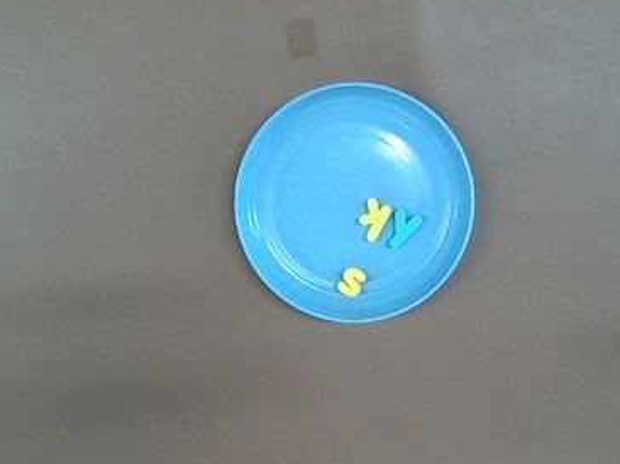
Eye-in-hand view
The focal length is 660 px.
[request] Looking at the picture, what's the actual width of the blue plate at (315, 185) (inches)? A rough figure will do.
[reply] around 8 in
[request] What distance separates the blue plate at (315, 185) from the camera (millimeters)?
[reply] around 556 mm
